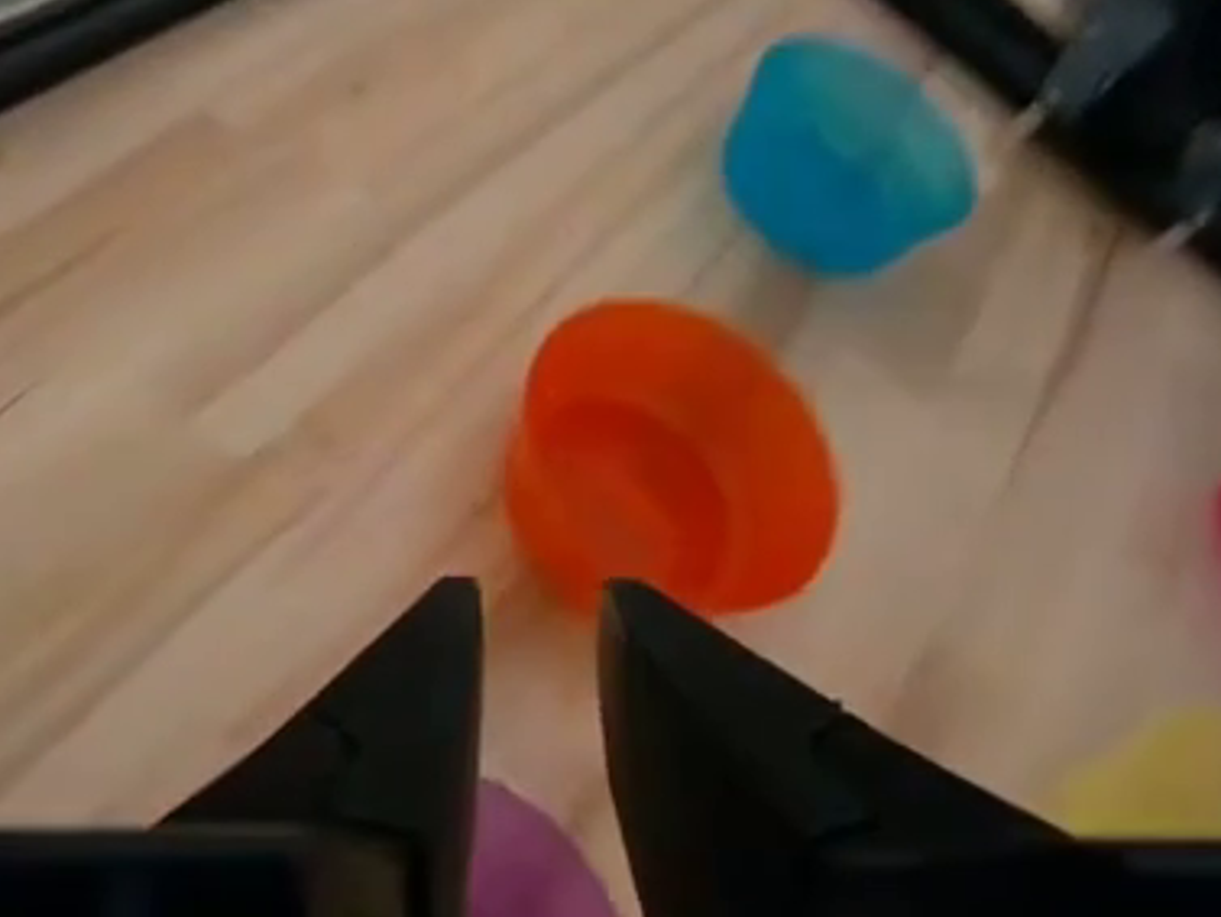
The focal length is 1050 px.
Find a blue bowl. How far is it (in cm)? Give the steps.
Pixel: (853, 176)
Opposite edges: (756, 69), (915, 244)
Apparent span = √((915 - 756)² + (244 - 69)²) = 236 px
Physical span ≈ 10.8 cm
Distance from the camera = focal length × physical span / apparent span = 1050 × 10.8 / 236 = 48.1 cm
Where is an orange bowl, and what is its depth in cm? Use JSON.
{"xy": [672, 468], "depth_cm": 39.7}
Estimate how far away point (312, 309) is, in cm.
38.0
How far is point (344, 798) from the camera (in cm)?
6.2
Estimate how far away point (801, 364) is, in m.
0.456
